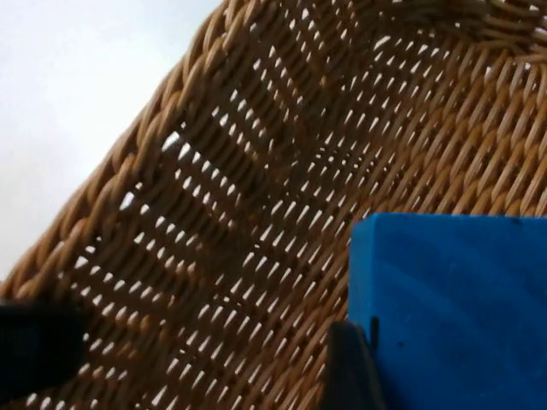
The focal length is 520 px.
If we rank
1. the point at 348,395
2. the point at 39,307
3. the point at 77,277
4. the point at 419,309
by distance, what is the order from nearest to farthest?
the point at 348,395, the point at 419,309, the point at 39,307, the point at 77,277

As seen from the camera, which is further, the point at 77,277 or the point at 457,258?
the point at 77,277

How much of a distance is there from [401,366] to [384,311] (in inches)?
0.43

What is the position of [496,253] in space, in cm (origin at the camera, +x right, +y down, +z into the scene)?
(4.5, 0.7, 10.5)

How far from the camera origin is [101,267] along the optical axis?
179mm

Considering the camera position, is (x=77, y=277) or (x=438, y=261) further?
(x=77, y=277)

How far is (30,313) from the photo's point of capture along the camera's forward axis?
0.140 m

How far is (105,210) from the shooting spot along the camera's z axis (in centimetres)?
16.9

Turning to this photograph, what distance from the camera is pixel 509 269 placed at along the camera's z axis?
0.104 meters

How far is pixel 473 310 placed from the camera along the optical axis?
0.104 meters

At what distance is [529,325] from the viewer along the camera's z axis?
0.102 metres

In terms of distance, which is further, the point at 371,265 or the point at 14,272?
the point at 14,272

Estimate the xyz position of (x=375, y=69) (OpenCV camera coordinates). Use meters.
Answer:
(0.053, -0.077, 0.268)

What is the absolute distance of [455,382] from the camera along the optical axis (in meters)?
0.103

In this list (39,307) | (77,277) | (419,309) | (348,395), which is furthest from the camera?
(77,277)

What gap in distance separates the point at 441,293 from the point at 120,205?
0.111 meters

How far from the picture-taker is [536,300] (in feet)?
0.336

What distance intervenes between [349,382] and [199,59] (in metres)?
0.131

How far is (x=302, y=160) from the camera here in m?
0.258

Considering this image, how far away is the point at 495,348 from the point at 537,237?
0.077 feet

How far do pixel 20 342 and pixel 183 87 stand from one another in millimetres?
95

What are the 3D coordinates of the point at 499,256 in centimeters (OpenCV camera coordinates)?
(4.5, 0.7, 10.5)
